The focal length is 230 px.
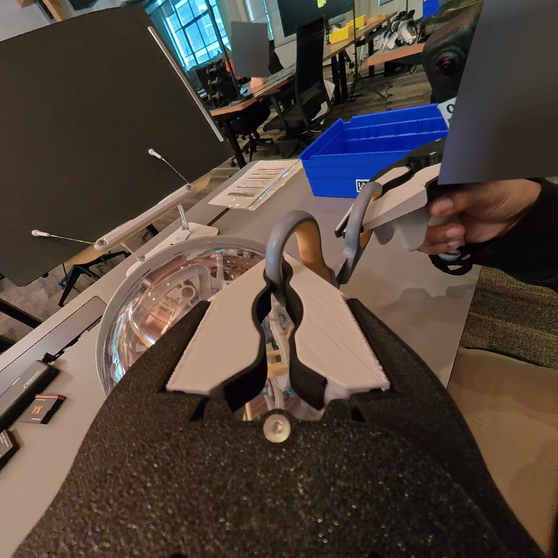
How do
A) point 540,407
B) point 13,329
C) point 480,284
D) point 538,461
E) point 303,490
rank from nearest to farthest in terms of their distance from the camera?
point 303,490, point 538,461, point 540,407, point 480,284, point 13,329

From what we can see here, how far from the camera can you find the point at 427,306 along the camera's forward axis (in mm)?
308

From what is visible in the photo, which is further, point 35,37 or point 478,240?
point 35,37

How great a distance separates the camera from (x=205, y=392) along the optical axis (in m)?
0.063

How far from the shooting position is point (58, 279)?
2403 millimetres

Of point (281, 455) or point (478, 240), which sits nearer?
point (281, 455)

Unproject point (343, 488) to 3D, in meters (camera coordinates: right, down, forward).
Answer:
(0.012, 0.039, 0.043)

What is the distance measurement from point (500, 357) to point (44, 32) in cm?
84.0

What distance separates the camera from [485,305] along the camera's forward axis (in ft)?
3.249

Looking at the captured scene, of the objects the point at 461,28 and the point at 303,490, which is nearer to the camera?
the point at 303,490

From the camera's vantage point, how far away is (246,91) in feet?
7.754

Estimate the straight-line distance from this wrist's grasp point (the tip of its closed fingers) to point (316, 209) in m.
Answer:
0.424

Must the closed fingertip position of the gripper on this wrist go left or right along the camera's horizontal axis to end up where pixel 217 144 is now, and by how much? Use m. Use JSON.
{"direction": "left", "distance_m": 0.134}

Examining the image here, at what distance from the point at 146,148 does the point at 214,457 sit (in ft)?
1.784

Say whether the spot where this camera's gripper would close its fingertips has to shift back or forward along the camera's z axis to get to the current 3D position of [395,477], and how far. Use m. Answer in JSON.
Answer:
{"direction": "back", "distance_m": 0.108}

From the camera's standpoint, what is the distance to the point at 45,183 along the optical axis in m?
0.383

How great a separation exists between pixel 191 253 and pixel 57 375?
455mm

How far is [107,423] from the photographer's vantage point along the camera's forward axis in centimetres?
5.6

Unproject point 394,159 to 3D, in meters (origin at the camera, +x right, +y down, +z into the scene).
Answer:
(0.204, -0.210, 0.412)

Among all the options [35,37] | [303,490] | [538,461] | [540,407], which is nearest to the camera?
[303,490]

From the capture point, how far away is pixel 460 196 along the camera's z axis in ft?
0.609

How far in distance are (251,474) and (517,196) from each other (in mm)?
273

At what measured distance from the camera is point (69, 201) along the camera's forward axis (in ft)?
1.306

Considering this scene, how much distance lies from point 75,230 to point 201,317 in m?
0.464

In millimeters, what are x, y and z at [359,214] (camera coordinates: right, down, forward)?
(62, -50, 179)

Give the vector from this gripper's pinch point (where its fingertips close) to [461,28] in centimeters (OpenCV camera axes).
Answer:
(12.9, -16.2, 1.2)
